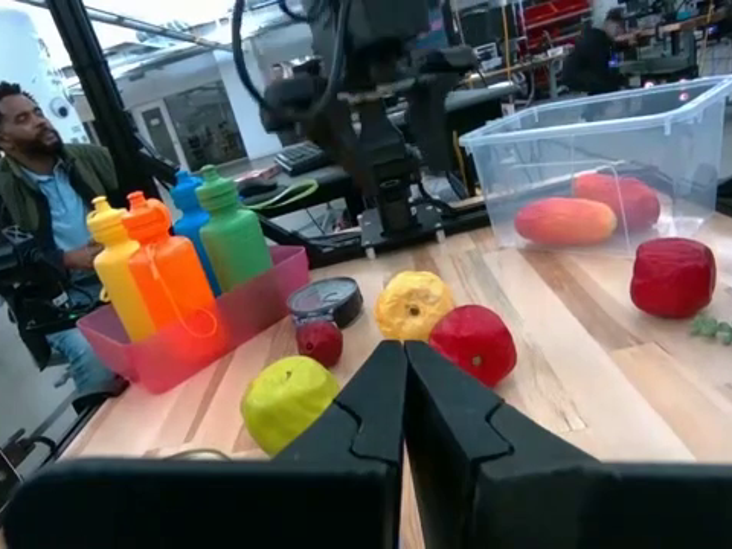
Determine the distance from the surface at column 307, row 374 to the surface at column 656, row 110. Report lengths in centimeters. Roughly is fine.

~52 cm

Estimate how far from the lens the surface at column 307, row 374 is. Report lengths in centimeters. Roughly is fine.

~36 cm

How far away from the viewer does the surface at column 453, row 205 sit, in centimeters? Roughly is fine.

~82 cm

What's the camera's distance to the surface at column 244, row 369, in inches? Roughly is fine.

~21 in

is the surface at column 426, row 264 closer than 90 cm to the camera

Yes

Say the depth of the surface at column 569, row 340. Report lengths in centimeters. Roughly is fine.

~42 cm

